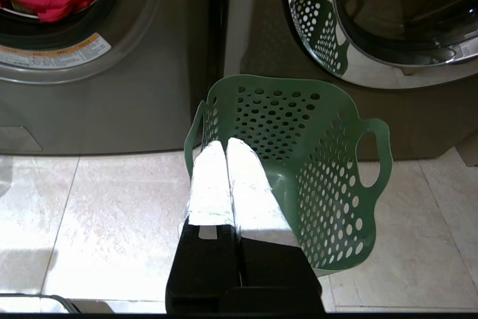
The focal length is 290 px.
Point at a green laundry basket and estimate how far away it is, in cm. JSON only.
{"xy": [290, 115], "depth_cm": 65.7}
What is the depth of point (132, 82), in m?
0.615
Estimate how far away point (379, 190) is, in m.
0.413
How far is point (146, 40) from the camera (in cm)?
53.3
